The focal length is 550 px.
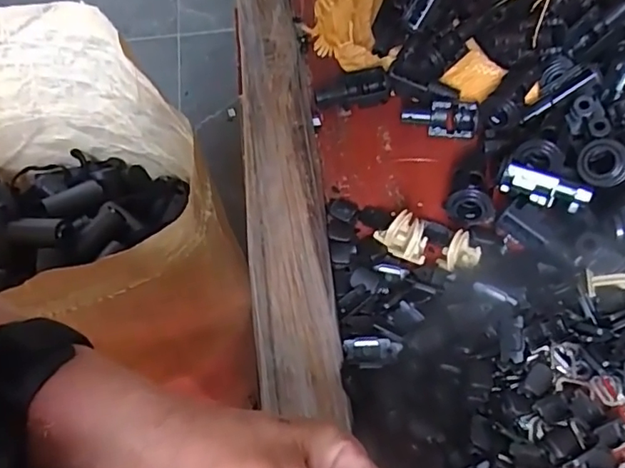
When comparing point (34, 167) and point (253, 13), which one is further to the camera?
point (34, 167)

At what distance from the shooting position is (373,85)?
402 mm

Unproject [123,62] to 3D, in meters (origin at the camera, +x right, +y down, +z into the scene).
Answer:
(-0.185, -0.168, 0.534)

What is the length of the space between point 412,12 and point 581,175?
0.174m

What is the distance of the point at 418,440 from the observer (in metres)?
0.275

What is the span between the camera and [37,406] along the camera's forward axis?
0.698 feet

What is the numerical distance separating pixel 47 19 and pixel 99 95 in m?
0.096

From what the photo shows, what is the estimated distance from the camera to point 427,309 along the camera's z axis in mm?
301

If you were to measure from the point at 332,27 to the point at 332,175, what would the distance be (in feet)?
0.329

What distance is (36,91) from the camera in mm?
598

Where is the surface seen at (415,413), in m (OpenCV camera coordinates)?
(0.052, 0.090, 0.276)

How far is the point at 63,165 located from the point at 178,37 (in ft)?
3.478

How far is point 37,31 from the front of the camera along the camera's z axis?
528 mm

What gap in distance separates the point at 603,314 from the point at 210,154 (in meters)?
1.201

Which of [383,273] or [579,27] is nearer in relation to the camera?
[383,273]

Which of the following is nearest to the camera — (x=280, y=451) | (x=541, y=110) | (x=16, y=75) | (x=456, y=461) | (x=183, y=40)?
(x=280, y=451)

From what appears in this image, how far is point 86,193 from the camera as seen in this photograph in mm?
624

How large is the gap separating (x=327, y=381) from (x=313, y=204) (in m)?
0.112

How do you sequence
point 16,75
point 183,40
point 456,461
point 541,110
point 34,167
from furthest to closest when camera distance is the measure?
1. point 183,40
2. point 34,167
3. point 16,75
4. point 541,110
5. point 456,461

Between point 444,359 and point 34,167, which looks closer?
point 444,359

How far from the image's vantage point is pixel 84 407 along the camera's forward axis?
212 millimetres

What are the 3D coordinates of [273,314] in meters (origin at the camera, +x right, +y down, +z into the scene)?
(-0.021, 0.044, 0.298)

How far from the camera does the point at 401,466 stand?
270mm
